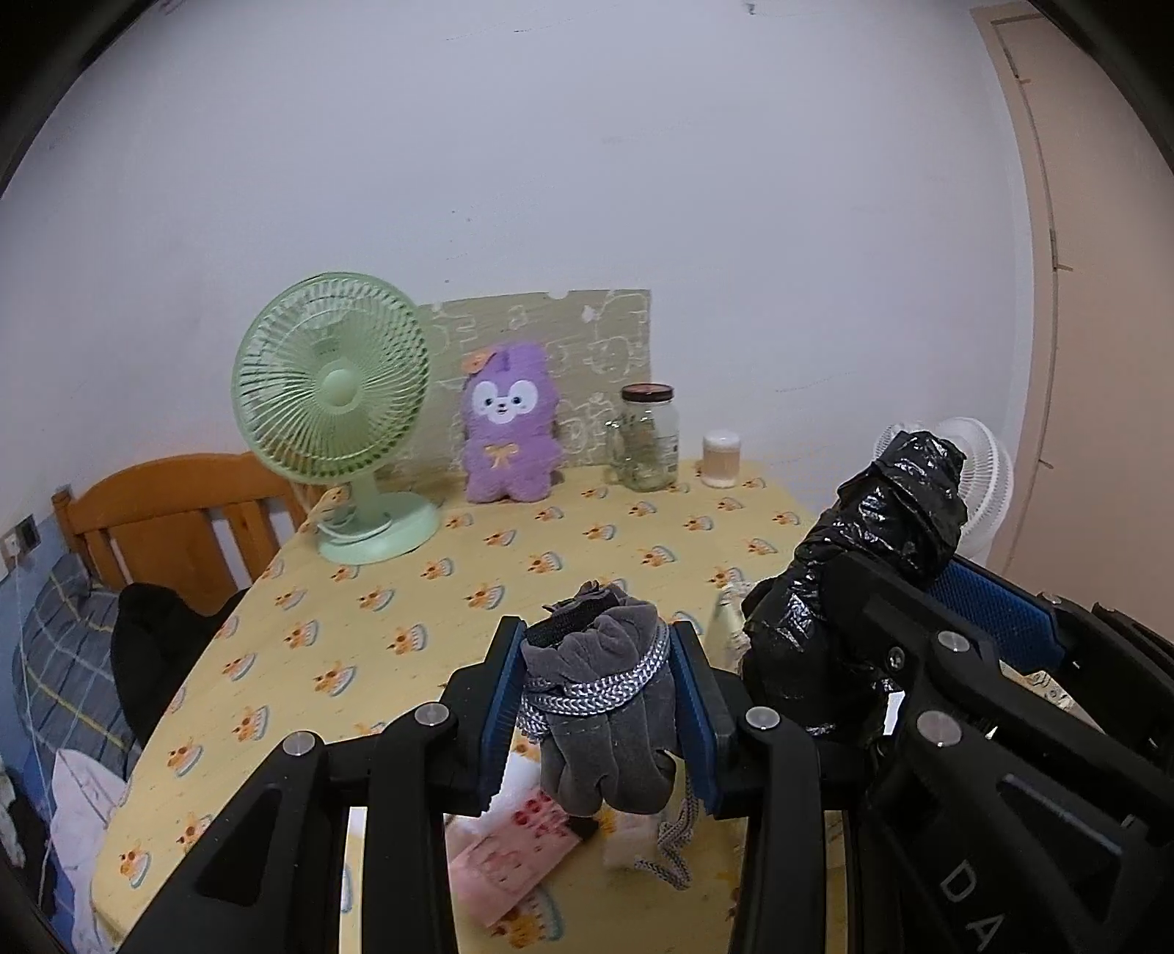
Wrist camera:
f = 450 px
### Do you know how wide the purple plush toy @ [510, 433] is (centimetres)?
The purple plush toy @ [510, 433]: about 13.0 cm.

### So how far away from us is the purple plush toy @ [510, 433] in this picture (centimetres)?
It's roughly 59.2 cm from the lens.

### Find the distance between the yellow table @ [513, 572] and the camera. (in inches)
18.4 in or so.

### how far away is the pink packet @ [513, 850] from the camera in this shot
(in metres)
It's 0.188 m away.

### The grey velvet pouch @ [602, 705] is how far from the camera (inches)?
Close to 3.7 in.

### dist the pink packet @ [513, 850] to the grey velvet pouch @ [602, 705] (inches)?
Looks like 6.7 in.

